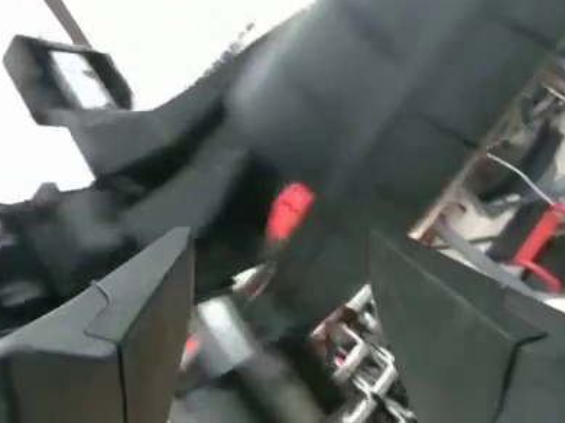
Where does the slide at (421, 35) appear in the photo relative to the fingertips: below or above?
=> above
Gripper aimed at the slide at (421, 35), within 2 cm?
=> no
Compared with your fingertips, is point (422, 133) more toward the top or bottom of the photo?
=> top
